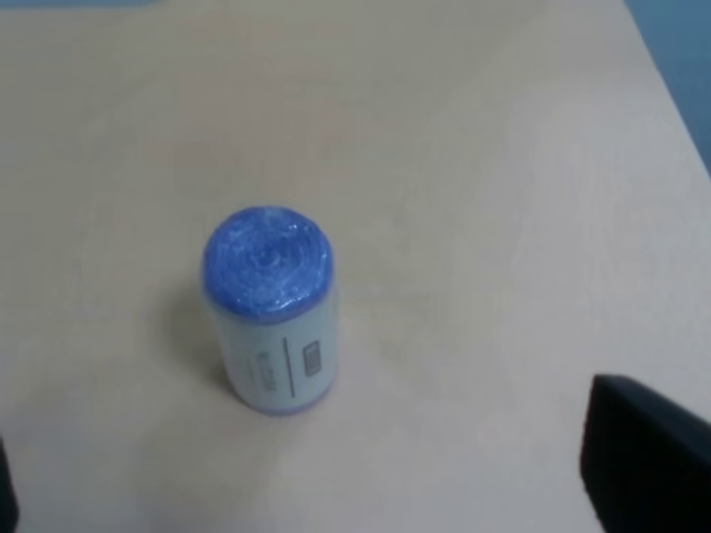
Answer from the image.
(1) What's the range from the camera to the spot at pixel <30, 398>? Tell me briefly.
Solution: The depth of the spot at pixel <30, 398> is 12.4 inches.
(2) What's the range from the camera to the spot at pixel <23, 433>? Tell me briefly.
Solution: The depth of the spot at pixel <23, 433> is 12.1 inches.
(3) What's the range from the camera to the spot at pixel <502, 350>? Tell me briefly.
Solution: The depth of the spot at pixel <502, 350> is 12.7 inches.
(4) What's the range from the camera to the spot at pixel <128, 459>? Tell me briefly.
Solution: The depth of the spot at pixel <128, 459> is 11.8 inches.
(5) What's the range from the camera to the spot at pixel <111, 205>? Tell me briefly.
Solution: The depth of the spot at pixel <111, 205> is 14.9 inches.
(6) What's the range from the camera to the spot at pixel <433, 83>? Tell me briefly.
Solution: The depth of the spot at pixel <433, 83> is 16.8 inches.
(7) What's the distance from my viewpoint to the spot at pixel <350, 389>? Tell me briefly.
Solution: Seen from the camera, the spot at pixel <350, 389> lies at a depth of 12.4 inches.
